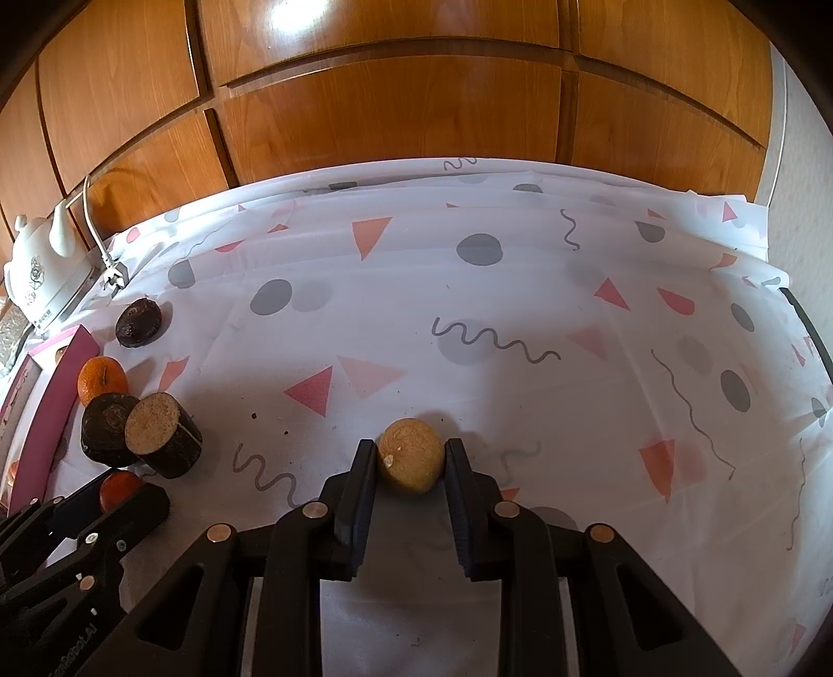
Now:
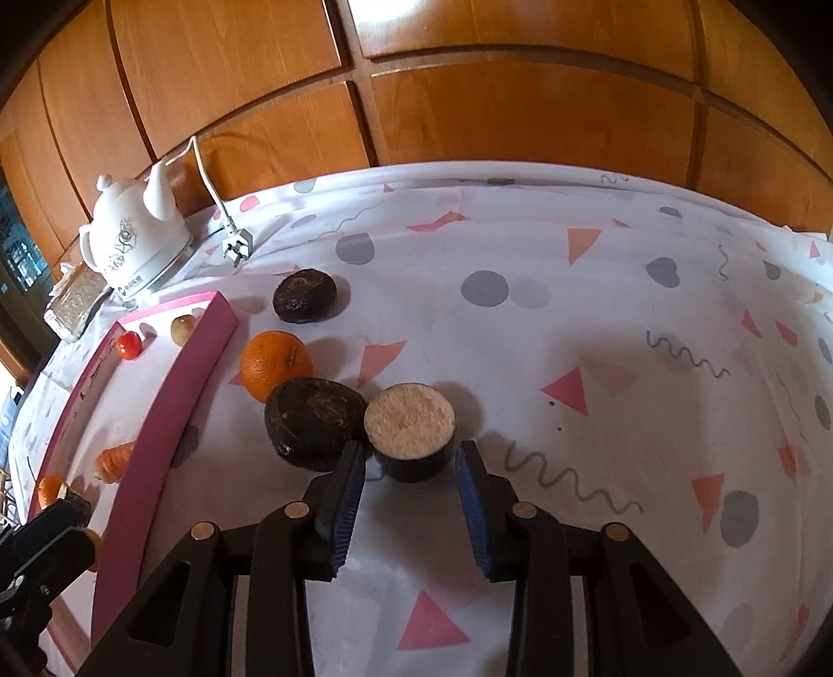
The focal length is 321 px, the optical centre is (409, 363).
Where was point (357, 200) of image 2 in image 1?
[213, 223]
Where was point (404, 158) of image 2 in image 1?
[256, 176]
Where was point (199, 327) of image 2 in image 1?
[64, 357]
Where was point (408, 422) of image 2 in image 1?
[148, 424]
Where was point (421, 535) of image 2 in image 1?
[169, 524]
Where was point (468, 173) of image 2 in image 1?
[309, 183]
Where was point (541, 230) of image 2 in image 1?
[329, 229]
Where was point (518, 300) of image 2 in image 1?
[298, 305]
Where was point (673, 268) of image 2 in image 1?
[495, 244]
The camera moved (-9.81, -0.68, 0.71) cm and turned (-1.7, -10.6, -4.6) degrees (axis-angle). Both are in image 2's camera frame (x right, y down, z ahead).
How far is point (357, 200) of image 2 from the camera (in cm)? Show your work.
Match in image 1: (213, 223)
Lens distortion: too large to triangulate
Depth by eye: about 31.4 cm
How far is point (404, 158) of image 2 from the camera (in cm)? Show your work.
Match in image 1: (256, 176)
Lens distortion: too large to triangulate
Depth by eye: about 31.4 cm
